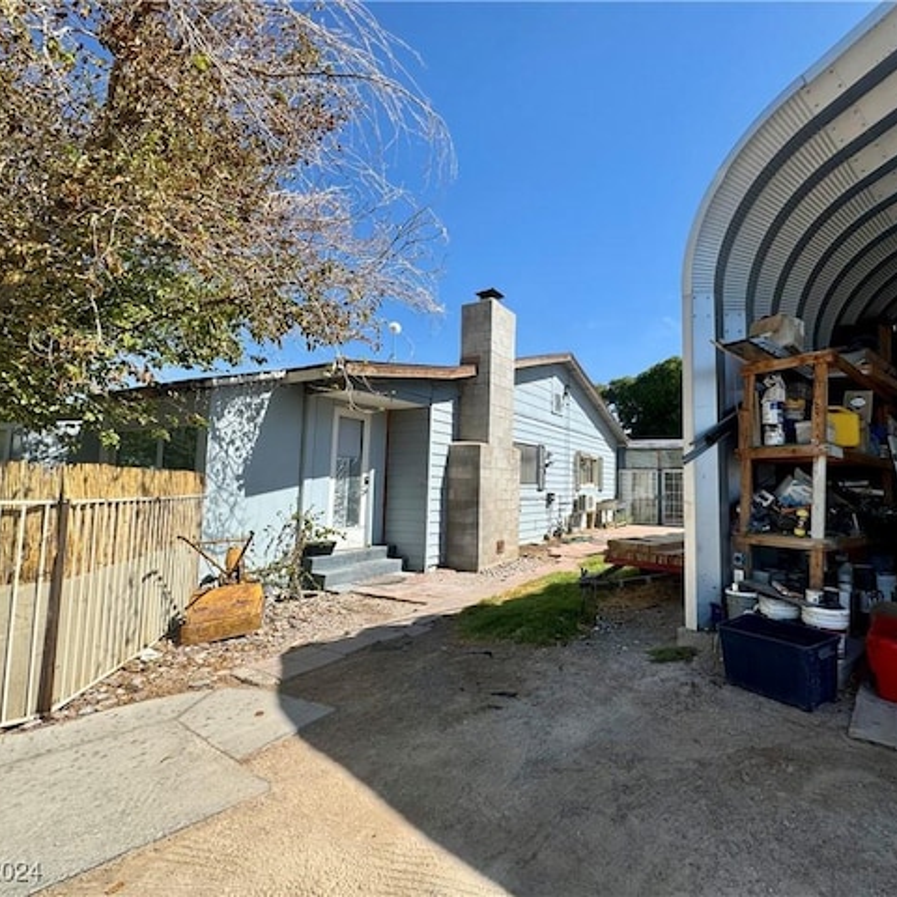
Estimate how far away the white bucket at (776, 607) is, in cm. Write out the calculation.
Opposite edges: (757, 605), (800, 613)
Real size ≈ 31.9 cm
Size in the image = √((800 − 757)² + (613 − 605)²) = 44 px
Focal length ≈ 510 px
Depth = focal length × real size / size in the image = 510 × 31.9 / 44 = 369.8 cm
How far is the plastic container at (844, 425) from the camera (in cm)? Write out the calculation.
Opposite edges: (844, 407), (844, 447)
Real size ≈ 33.1 cm
Size in the image = 447 − 407 = 40 px
Depth = focal length × real size / size in the image = 510 × 33.1 / 40 = 422.0 cm
